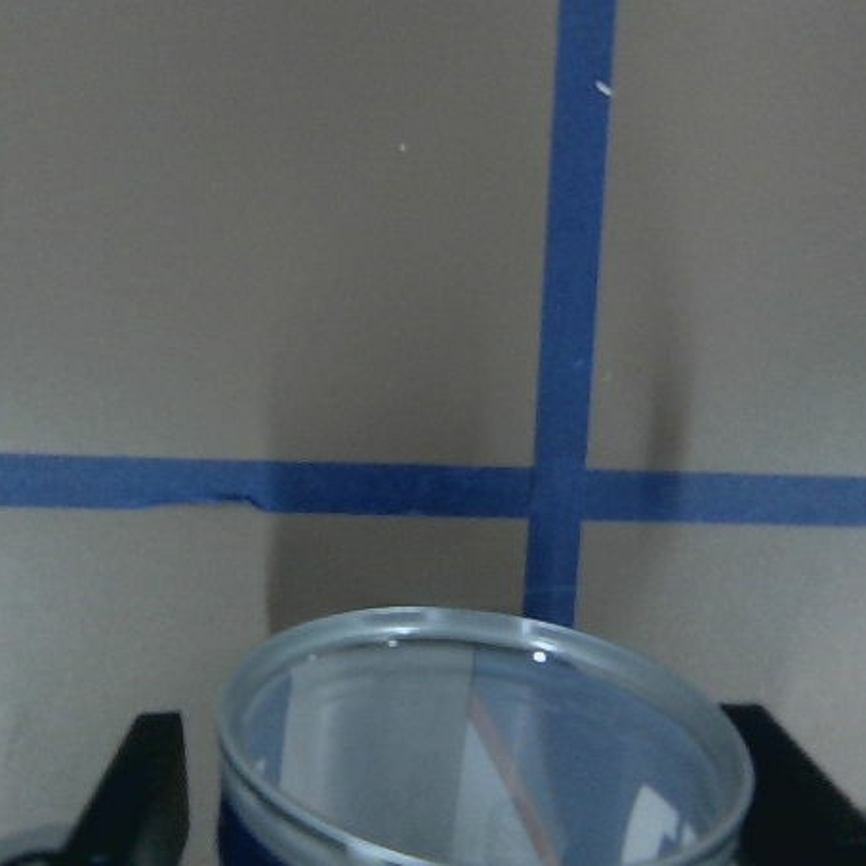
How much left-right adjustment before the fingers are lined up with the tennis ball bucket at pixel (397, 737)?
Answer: Left by 8 mm.
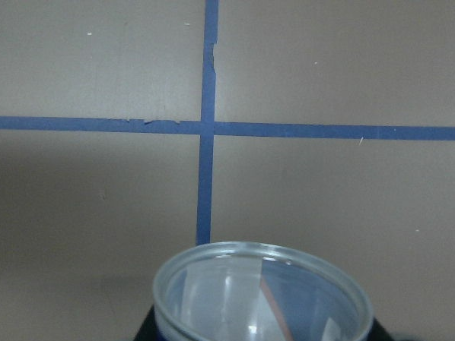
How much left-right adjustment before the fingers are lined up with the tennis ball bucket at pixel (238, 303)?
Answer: Left by 6 mm.
